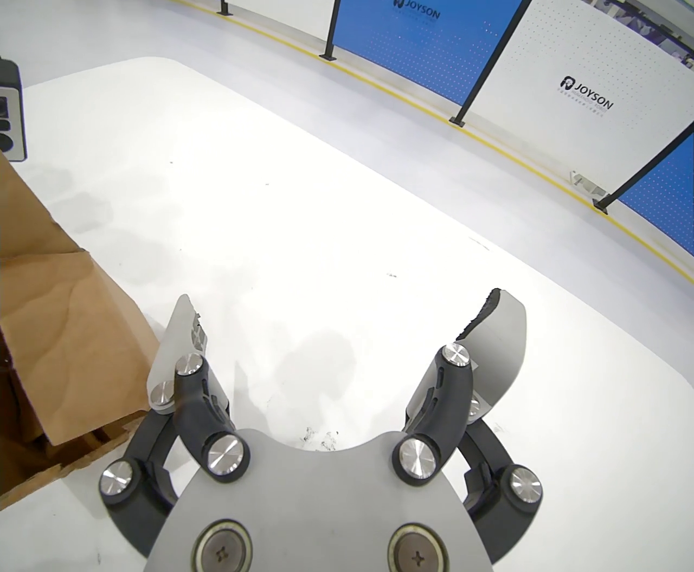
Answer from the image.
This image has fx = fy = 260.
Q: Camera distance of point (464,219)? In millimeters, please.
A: 1441 mm.
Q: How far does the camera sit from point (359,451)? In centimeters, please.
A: 6.0 cm.
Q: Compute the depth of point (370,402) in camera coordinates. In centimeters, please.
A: 19.8 cm.
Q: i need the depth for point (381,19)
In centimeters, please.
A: 197.0 cm.
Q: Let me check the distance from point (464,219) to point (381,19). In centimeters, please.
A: 189.6 cm.
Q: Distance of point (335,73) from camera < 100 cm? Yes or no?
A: No.
